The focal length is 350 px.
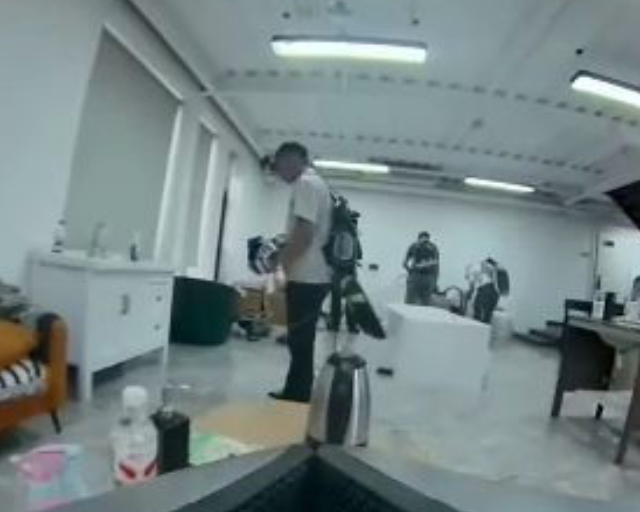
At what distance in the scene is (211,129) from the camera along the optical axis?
433.6 cm

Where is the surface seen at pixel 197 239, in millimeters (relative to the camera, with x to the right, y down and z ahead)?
(-1624, -223, 4519)

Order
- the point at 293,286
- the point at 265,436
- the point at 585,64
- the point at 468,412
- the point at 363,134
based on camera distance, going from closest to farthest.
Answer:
the point at 265,436 → the point at 293,286 → the point at 468,412 → the point at 585,64 → the point at 363,134

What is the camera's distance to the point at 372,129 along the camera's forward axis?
4746 mm

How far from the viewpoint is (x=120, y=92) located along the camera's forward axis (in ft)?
8.356

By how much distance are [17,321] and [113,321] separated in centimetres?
76.3

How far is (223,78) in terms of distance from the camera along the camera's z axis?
146.29 inches

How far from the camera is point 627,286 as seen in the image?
484.5 centimetres

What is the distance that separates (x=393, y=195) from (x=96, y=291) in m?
4.379

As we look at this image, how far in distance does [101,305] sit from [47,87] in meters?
1.394

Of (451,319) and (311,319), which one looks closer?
(311,319)

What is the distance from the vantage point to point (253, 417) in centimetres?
91.2

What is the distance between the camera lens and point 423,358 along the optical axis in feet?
9.417

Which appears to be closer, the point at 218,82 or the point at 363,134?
the point at 218,82

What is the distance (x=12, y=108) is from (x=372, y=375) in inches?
128.13

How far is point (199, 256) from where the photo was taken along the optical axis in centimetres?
463.4

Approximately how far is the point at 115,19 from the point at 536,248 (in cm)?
596.0

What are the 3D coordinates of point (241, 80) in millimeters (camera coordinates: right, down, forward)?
(-873, -1989, 3715)

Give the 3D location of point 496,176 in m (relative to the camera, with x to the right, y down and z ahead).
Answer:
(2.609, -1.186, 4.887)

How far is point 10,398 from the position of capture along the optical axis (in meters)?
0.984

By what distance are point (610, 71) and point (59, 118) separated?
14.323 feet

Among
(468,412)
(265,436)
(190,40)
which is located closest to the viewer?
(265,436)

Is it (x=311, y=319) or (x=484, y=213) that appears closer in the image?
(x=311, y=319)
